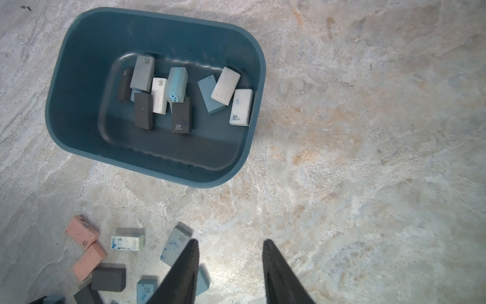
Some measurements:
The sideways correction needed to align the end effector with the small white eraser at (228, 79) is 0.7 centimetres to the left.
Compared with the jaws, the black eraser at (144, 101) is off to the left.
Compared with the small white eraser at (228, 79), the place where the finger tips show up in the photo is lower.
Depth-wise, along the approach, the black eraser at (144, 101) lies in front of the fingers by 17.1 centimetres.
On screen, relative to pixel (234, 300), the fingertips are higher.
